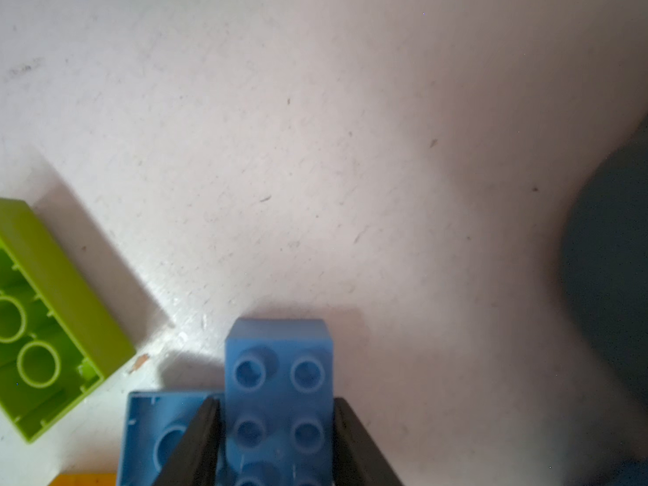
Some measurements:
Query: The upturned blue lego @ [157, 435] is how far from the point at [305, 416]? Spell it out.
Result: Five centimetres.
Query: Is the point at [389, 126] less than 5.6 centimetres from the camera? Write 1 for yes and 0 for no.
Result: 0
Query: Does the upturned blue lego @ [157, 435] lie beyond 4 centimetres of the camera? Write 1 for yes and 0 for no.
Result: 1
Query: How far does the camera sit from the point at [229, 199]? Spell it out.
Result: Ten centimetres.
Query: How far into the scene is the point at [325, 281], counting from the camera? Spell it out.
Result: Ten centimetres.
Query: Can you tell me whether the point at [411, 80] or the point at [305, 416] is closer to the camera?
Result: The point at [305, 416].
Query: The point at [384, 187] from the point at [325, 281], distance? Spell it out.
Result: Four centimetres.
Query: From this vantage point, how far off is the point at [19, 332]? Spell it out.
Result: Seven centimetres.
